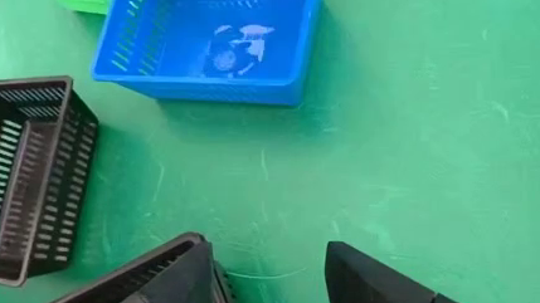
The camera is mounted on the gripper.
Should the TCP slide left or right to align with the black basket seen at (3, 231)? Left.
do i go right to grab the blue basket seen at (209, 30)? No.
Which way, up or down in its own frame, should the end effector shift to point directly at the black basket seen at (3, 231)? Down.
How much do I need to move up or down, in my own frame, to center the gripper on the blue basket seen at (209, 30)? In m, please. 0.060 m up.
